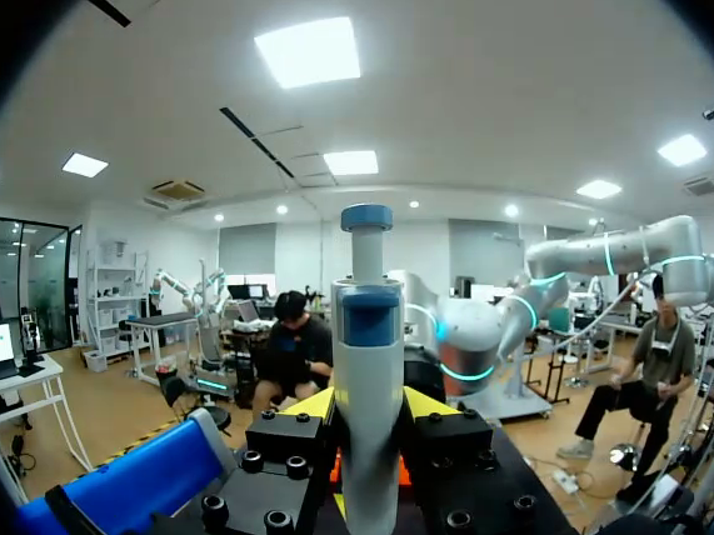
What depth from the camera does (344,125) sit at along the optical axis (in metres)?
2.273

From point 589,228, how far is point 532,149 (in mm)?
4448

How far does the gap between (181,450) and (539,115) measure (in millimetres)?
2800

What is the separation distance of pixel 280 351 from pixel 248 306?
1.112m

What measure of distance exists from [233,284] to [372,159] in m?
4.412

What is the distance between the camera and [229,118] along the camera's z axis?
73.88 inches

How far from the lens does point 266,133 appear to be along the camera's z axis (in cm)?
228.1

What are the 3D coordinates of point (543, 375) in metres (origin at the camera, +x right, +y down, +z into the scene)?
(2.413, 1.351, 2.604)

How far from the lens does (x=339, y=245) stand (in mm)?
5473

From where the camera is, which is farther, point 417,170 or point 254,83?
point 417,170

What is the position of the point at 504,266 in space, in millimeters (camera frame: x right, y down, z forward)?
(3197, -66, 5151)

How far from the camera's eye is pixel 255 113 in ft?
6.293

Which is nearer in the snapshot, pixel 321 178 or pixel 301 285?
pixel 321 178

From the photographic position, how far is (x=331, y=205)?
462.6cm

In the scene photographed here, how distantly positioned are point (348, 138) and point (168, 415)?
3.197m

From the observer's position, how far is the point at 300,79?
1.493 metres

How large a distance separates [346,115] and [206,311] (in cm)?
243.2

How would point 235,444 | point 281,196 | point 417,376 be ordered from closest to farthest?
point 417,376
point 235,444
point 281,196

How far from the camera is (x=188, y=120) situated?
1762mm

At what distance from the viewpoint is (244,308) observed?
2.437 meters

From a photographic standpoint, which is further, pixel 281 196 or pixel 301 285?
pixel 301 285

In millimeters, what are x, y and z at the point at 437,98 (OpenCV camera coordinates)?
(629, -1404, 1781)

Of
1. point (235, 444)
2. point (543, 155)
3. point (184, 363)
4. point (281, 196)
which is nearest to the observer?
point (235, 444)
